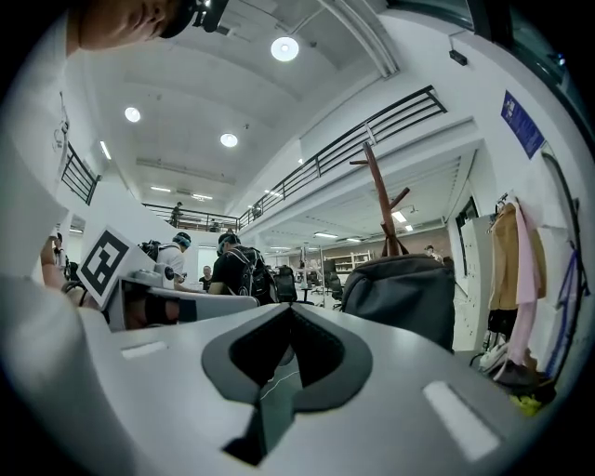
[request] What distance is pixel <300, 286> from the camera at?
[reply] 296 cm
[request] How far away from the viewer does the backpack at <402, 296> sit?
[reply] 27 cm
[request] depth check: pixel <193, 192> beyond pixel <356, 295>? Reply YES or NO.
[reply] YES
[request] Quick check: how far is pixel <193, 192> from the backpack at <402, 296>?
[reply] 934 cm
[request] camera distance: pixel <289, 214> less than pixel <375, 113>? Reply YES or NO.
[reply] NO
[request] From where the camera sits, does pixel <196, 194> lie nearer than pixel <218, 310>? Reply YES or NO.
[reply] NO
